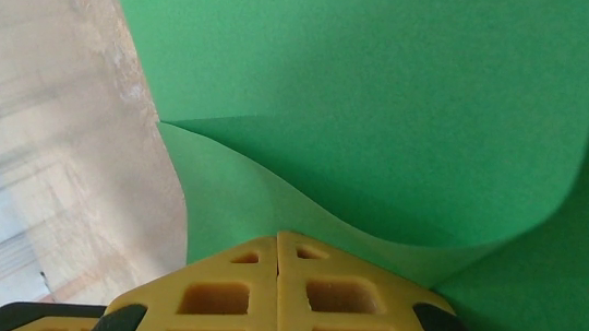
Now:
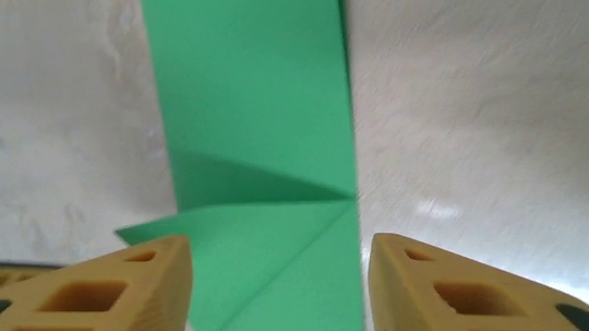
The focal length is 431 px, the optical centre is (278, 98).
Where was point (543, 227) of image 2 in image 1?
out of view
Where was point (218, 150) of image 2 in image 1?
[218, 79]
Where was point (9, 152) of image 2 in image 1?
[6, 100]
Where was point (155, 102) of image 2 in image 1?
[110, 0]
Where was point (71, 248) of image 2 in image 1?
[82, 217]
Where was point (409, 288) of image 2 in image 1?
on the gripper
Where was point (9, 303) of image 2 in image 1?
on the gripper
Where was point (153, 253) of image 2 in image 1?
on the gripper
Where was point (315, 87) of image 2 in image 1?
out of view
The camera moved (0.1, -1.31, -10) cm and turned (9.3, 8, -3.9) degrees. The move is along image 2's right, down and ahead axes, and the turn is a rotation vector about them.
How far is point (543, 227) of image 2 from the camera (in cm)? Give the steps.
Same point in image 1: out of view, so can't triangulate
Estimated depth ≈ 11.0 cm
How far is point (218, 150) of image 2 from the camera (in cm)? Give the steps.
Same point in image 1: (218, 79)
Lens distortion: small
Corrected for the turn = (218, 79) rotated by (-9.3, -8, 3.9) degrees = (154, 143)
Disparity in x = 154 − 218 = -64 px
Pixels from centre = 154 − 278 = -124 px
Depth = (focal length × move right − pixels from centre × move ahead) / disparity = (431 × 0.1 − (-124) × (-10)) / (-64) = (43.1 − 1240) / (-64) = -1196.9 / (-64) = 18.7 cm
